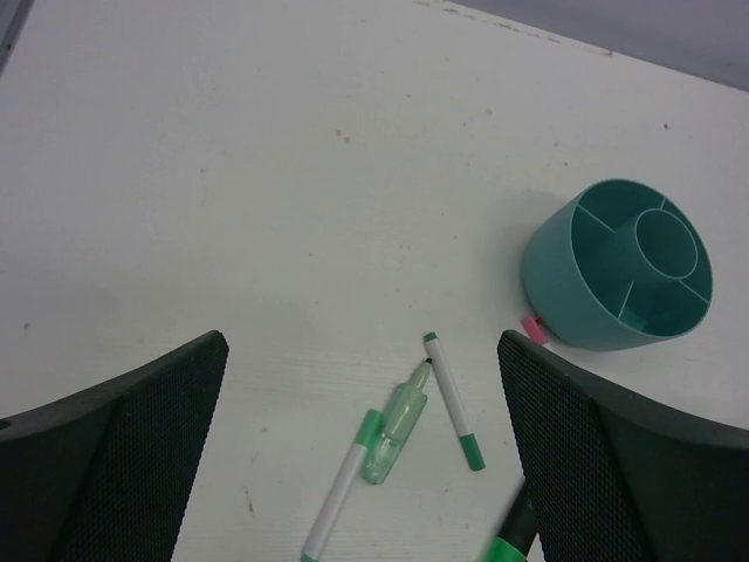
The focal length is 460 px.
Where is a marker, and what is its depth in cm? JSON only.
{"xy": [442, 375], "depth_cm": 40.4}
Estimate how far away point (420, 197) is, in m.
0.464
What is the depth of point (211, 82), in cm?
44.3
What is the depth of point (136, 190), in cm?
39.0
